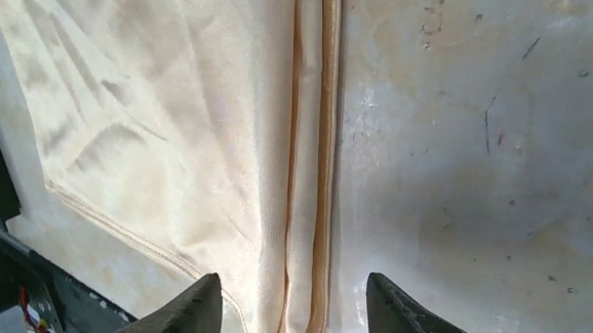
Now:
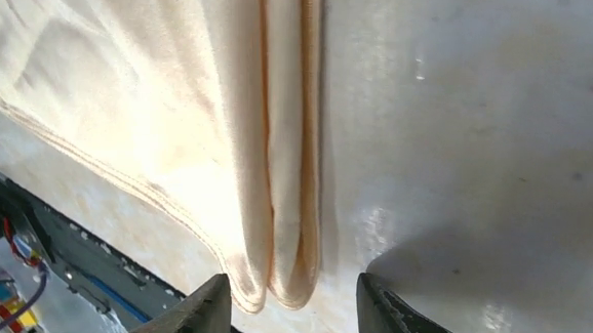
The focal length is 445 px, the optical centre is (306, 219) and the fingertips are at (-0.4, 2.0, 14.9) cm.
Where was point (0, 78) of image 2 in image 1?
[53, 163]
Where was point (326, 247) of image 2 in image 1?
[332, 310]
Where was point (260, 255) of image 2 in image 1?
[272, 310]
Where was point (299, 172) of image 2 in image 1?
[312, 247]
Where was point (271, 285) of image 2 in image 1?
out of view
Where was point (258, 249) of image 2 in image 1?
[271, 304]
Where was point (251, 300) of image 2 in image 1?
out of view
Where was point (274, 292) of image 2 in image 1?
out of view
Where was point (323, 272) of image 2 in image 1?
[328, 331]
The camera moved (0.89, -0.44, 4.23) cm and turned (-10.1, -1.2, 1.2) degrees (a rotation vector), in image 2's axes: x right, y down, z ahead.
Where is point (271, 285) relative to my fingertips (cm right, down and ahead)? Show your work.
Match in image 1: out of view, so can't triangulate
Depth ≈ 16.1 cm
Right of the camera = (x - centre x) · depth / focal length = (271 - 306) · 16.1 / 445 = -1.3 cm
Down from the camera = (y - centre y) · depth / focal length = (285 - 219) · 16.1 / 445 = 2.4 cm
Offset = (right, down, depth) - fingertips = (-1.3, 2.4, 16.1) - (-0.4, 2.0, 14.9) = (-0.9, 0.4, 1.2) cm
Between the fingers? maybe
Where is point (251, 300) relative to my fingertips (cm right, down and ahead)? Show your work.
Match in image 1: out of view, so can't triangulate
Depth ≈ 17.5 cm
Right of the camera = (x - centre x) · depth / focal length = (251 - 306) · 17.5 / 445 = -2.2 cm
Down from the camera = (y - centre y) · depth / focal length = (300 - 219) · 17.5 / 445 = 3.2 cm
Offset = (right, down, depth) - fingertips = (-2.2, 3.2, 17.5) - (-0.4, 2.0, 14.9) = (-1.8, 1.2, 2.6) cm
Between the fingers? no
